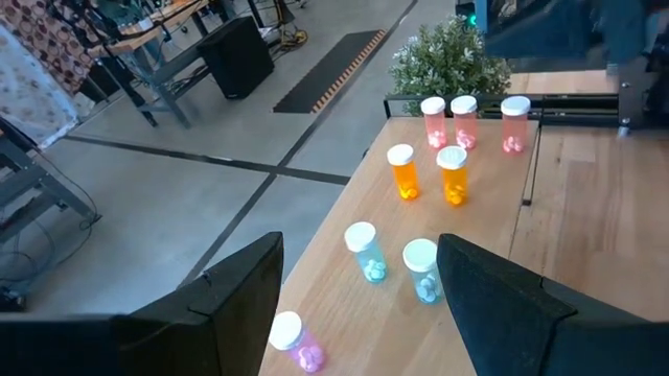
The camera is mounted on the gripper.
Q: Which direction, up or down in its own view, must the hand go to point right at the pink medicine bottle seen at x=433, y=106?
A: Up
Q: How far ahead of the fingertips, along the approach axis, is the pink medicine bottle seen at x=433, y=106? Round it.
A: 12 in
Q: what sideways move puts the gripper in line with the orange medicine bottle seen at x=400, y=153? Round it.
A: Right 2 in
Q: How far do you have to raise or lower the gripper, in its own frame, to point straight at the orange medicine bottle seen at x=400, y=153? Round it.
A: Down 1 in
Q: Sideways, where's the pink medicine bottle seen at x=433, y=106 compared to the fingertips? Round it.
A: Right 4 in
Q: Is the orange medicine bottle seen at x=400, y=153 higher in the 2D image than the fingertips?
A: Yes
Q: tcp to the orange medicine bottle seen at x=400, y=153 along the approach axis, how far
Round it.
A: 10 in
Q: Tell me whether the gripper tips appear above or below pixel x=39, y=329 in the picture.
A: Above
